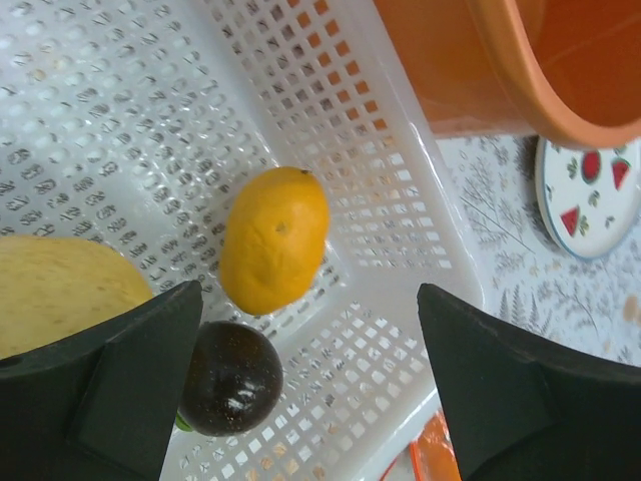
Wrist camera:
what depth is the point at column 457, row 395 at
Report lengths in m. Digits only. 0.109
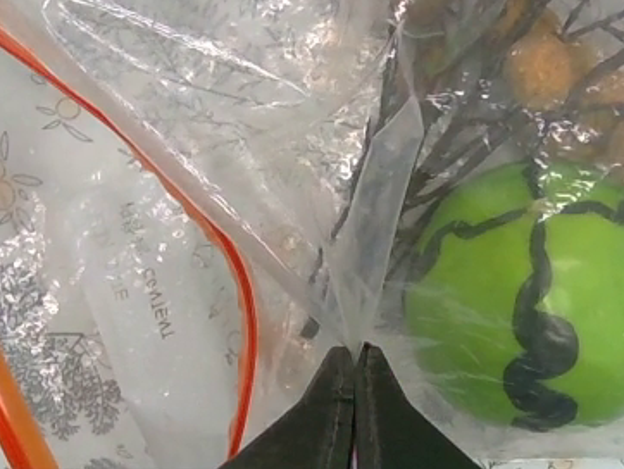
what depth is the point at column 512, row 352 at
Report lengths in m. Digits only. 0.187
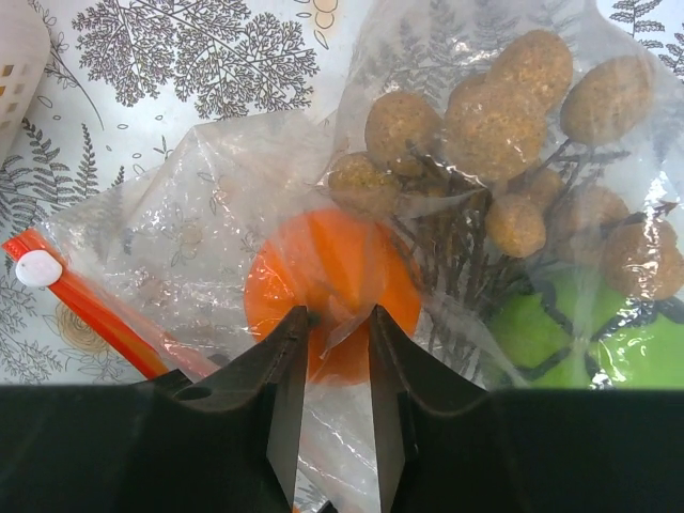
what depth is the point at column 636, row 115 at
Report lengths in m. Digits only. 0.165
